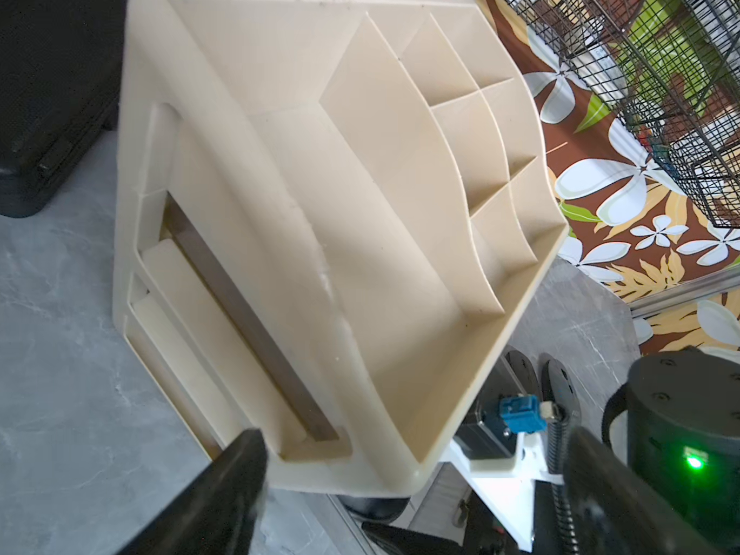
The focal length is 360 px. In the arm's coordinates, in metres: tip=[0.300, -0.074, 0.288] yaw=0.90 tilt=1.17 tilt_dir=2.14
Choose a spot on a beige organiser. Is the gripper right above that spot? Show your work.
Beige organiser: at (362, 223)
Where the gripper would land: (193, 487)
Gap right in the image ≈ 0.012 m
Gap up in the image ≈ 0.112 m
Image right, in the arm's axes = (cos(yaw), sin(yaw)) = (cos(0.90), sin(0.90)) = (0.622, 0.783)
Image up, in the arm's axes = (-sin(yaw), cos(yaw)) = (-0.783, 0.622)
Move = gap right · image right + gap up · image up = 0.012 · (0.622, 0.783) + 0.112 · (-0.783, 0.622) = (-0.080, 0.079) m
Target = tip + move = (0.300, -0.074) + (-0.080, 0.079) = (0.220, 0.005) m
Length of the move = √((-0.080)² + 0.079²) = 0.112 m
Lined up (within 0.02 m)? 0.112 ≥ 0.02, so no
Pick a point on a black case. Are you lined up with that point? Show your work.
Black case: at (13, 9)
Where the gripper would land: (193, 487)
Gap right in the image ≈ -0.223 m
Gap up in the image ≈ 0.286 m
Image right, in the arm's axes = (cos(yaw), sin(yaw)) = (cos(0.90), sin(0.90)) = (0.622, 0.783)
Image up, in the arm's axes = (-sin(yaw), cos(yaw)) = (-0.783, 0.622)
Move = gap right · image right + gap up · image up = -0.223 · (0.622, 0.783) + 0.286 · (-0.783, 0.622) = (-0.363, 0.003) m
Target = tip + move = (0.300, -0.074) + (-0.363, 0.003) = (-0.063, -0.071) m
Length of the move = √((-0.363)² + 0.003²) = 0.363 m
Lined up (within 0.02 m)? 0.363 ≥ 0.02, so no
